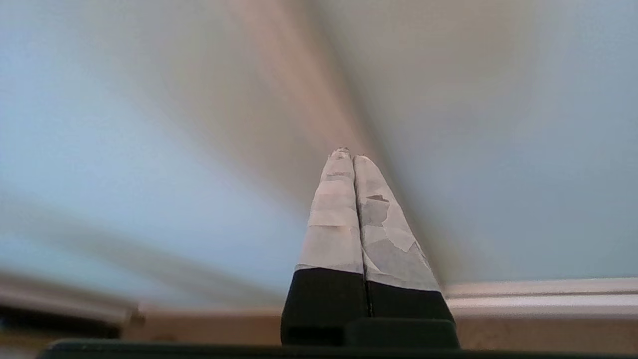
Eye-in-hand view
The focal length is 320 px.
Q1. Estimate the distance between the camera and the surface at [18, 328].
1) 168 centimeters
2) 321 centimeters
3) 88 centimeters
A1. 3)

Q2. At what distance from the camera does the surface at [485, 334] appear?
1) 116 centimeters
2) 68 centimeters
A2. 2)

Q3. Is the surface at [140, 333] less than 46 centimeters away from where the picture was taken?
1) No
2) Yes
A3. 1)

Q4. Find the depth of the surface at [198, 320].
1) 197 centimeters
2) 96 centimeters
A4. 2)

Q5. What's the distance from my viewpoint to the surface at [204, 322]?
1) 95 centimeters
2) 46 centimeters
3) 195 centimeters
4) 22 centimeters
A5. 1)

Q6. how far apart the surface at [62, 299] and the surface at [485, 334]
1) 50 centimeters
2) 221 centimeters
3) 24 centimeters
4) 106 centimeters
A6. 4)

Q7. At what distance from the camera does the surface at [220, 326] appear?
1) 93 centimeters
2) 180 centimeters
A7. 1)

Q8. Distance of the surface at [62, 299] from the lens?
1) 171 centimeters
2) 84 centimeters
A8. 2)

